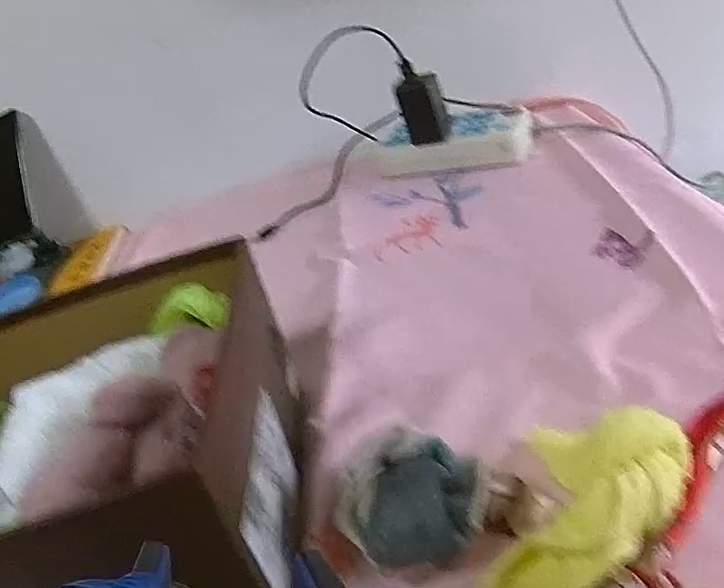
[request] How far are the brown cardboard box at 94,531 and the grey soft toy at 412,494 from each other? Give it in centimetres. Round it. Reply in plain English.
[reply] Roughly 13 centimeters in a straight line.
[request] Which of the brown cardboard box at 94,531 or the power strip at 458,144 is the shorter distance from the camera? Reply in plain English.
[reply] The brown cardboard box, by the look of it.
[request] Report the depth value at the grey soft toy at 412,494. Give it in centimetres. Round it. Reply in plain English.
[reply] That's 26 centimeters.
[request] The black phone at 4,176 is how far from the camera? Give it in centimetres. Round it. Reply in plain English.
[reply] About 72 centimeters.
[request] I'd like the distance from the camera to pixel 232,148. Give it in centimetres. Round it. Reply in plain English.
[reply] 79 centimeters from the camera.
